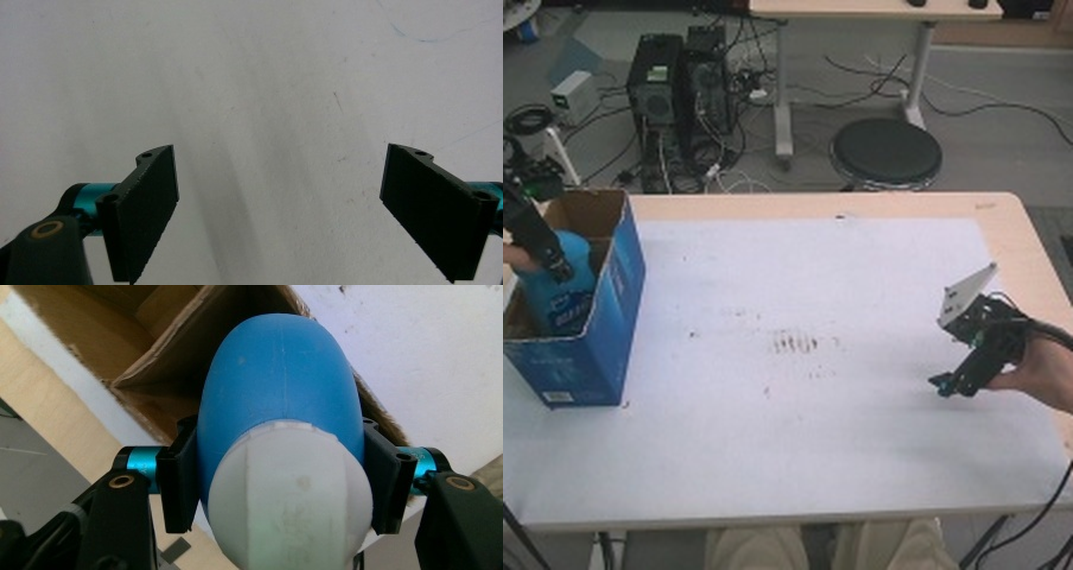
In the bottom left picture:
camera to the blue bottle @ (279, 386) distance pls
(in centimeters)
7.9 cm.
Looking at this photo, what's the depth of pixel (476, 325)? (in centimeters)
26.5 cm.
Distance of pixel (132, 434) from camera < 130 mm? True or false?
False.
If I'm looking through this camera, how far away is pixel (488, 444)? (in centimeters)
28.8 cm.
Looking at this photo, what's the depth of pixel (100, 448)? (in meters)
0.333 m.
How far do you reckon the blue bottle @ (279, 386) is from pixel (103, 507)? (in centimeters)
5.6 cm.
